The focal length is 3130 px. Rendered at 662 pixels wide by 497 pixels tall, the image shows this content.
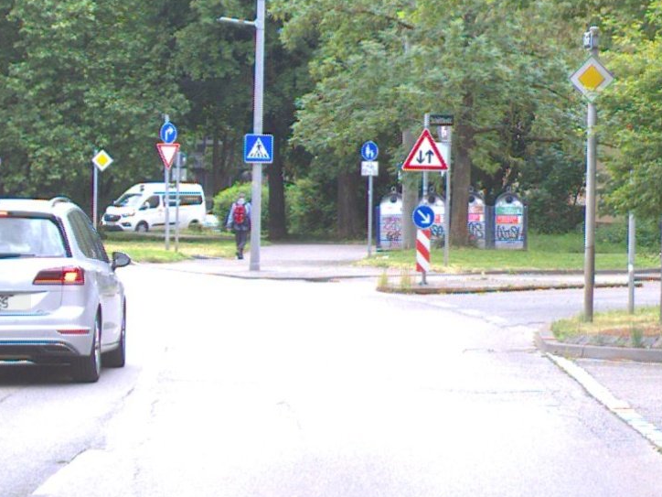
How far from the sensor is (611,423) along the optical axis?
23.0 m

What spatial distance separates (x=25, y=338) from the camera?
26.0 metres

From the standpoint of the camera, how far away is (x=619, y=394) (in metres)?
26.0

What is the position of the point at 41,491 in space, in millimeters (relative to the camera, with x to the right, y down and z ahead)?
(-1567, 1309, 17017)

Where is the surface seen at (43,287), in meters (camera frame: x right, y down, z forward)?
(-2.38, 0.32, 26.10)

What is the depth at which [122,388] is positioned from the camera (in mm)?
26606

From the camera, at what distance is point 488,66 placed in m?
71.8

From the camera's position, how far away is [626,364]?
98.9ft

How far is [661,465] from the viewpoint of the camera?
62.6 feet

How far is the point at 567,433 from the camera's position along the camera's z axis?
21746 mm

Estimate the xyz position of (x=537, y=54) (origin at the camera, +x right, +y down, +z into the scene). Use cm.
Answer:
(485, -454, 7357)

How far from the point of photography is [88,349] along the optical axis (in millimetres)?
26099
